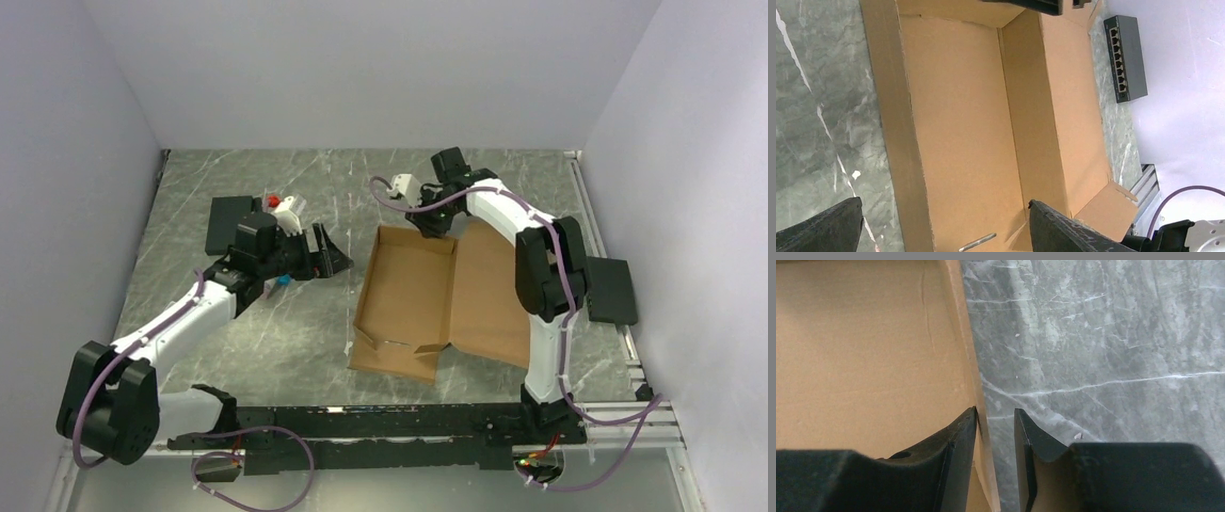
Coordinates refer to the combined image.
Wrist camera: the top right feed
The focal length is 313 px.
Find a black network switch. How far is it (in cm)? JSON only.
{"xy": [1125, 58], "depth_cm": 58.0}
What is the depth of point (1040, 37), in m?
0.347
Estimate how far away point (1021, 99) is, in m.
0.378
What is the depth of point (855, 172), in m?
0.267
